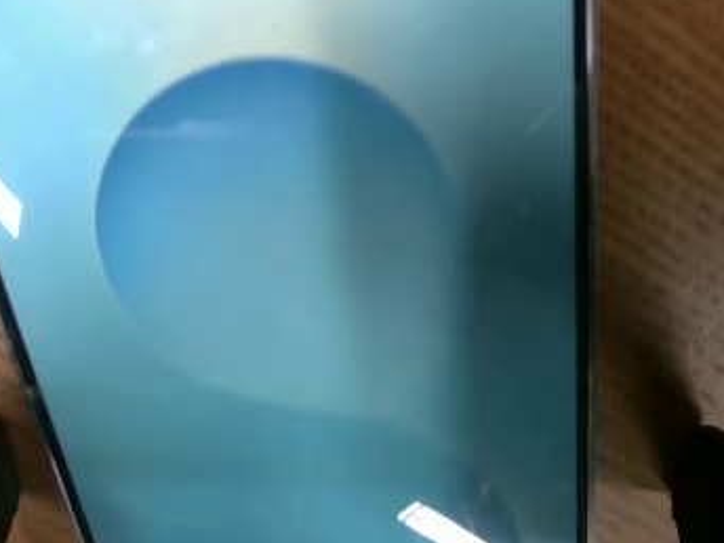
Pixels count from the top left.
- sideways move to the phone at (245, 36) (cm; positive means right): -1.1
